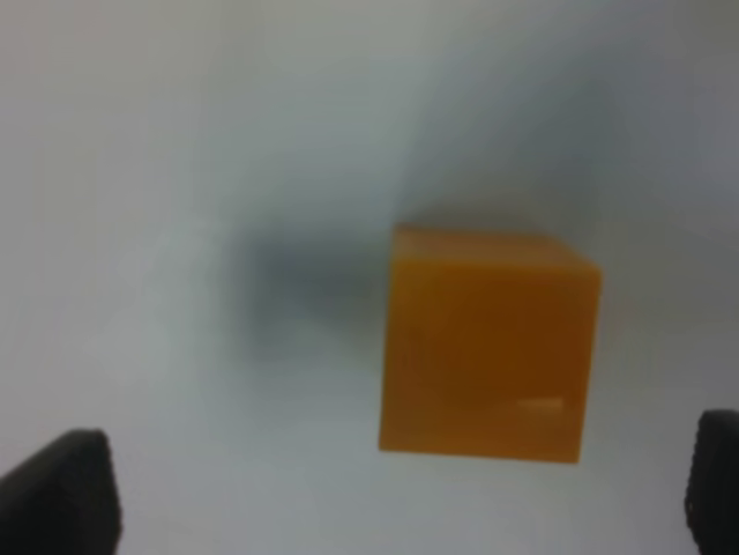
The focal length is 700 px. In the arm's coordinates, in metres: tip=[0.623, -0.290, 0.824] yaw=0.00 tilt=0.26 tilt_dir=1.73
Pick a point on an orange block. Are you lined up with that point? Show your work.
Orange block: pixel (491, 324)
Going straight down, the gripper lands at: (385, 408)
Error right in the picture ≈ 0.021 m
Error up in the picture ≈ 0.018 m
Picture right, in the arm's axes = (cos(yaw), sin(yaw)) = (cos(0.00), sin(0.00)) = (1.000, 0.000)
Picture up, in the arm's axes = (-sin(yaw), cos(yaw)) = (0.000, 1.000)
Move = error right × picture right + error up × picture up = 0.021 × (1.000, 0.000) + 0.018 × (0.000, 1.000) = (0.021, 0.018) m
Target = tip + move = (0.623, -0.290) + (0.021, 0.018) = (0.644, -0.272) m
Length of the move = √(0.021² + 0.018²) = 0.028 m
Lined up (within 0.02 m)? 0.028 ≥ 0.02, so no
